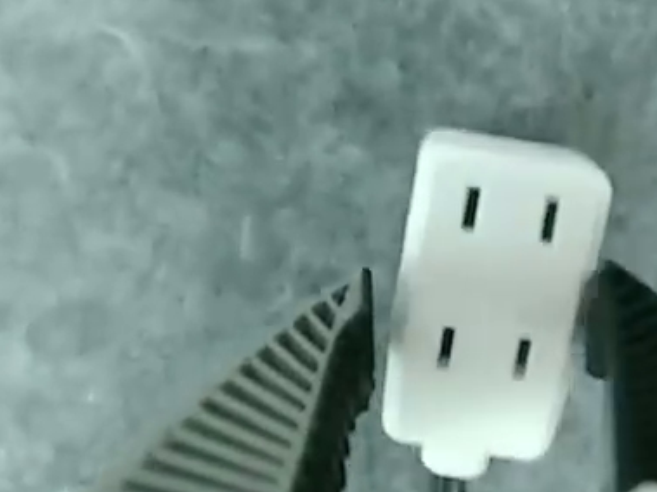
Operator: What gripper opening do I need for the white outlet block at x=494, y=262? I need it in inches. Round it.
Robot: 1 in
Operator: What's your best estimate of how long the white outlet block at x=494, y=262 is?
Options: 1 in | 2 in
Robot: 2 in
